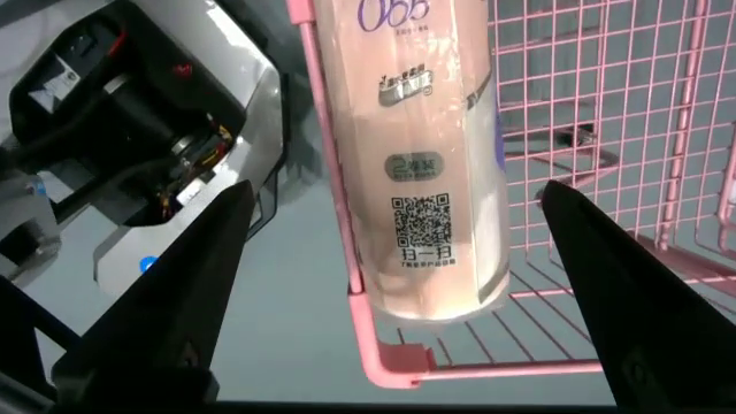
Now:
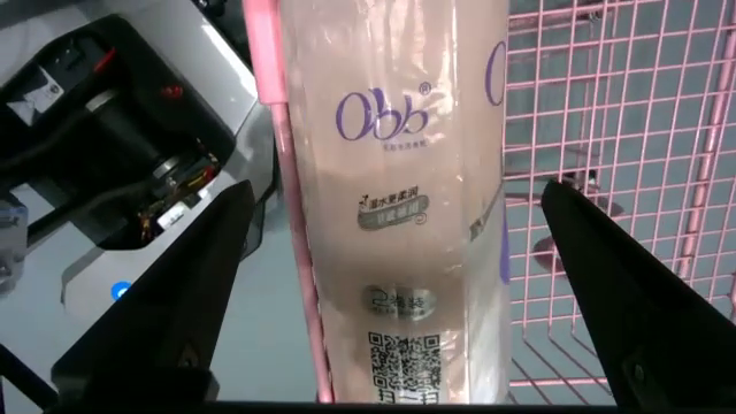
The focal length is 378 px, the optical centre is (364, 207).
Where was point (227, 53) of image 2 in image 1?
[233, 27]
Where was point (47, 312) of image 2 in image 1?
[79, 294]
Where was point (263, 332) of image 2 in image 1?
[283, 303]
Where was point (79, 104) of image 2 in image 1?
[97, 87]
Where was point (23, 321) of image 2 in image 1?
[57, 304]
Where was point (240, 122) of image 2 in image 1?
[251, 93]
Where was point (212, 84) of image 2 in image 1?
[220, 60]
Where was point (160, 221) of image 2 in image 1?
[179, 198]
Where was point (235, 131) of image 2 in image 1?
[245, 104]
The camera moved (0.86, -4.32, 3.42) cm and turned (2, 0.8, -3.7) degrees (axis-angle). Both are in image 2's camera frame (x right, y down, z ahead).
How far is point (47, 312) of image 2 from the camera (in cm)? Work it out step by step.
In image 1: (79, 294)
Lens distortion: small
Corrected for the turn = (79, 294) rotated by (-2, -0.8, 3.7) degrees = (63, 290)
Parallax in y = 290 - 312 = -22 px
Pixels from centre = 290 - 207 = 83 px
Depth = (focal length * move down - pixels from centre * move ahead) / parallax = (378 * (-4.32) - 83 * 3.42) / (-22) = (-1632.96 - 283.86) / (-22) = -1916.82 / (-22) = 87.1 cm
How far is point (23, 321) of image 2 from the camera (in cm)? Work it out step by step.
In image 1: (57, 304)
Lens distortion: small
Corrected for the turn = (57, 304) rotated by (-2, -0.8, 3.7) degrees = (39, 299)
Parallax in y = 299 - 321 = -22 px
Pixels from centre = 299 - 207 = 92 px
Depth = (focal length * move down - pixels from centre * move ahead) / parallax = (378 * (-4.32) - 92 * 3.42) / (-22) = (-1632.96 - 314.64) / (-22) = -1947.6 / (-22) = 88.5 cm
